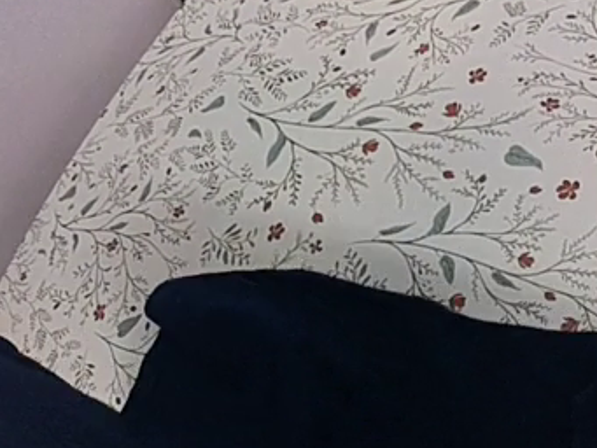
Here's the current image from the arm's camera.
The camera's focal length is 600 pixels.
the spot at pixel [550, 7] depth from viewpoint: 473 mm
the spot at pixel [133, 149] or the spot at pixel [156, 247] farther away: the spot at pixel [133, 149]
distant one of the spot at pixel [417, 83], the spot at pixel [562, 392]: the spot at pixel [417, 83]
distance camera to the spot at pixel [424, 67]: 510 mm
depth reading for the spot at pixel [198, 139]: 620 mm
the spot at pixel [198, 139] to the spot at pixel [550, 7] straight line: 370 mm
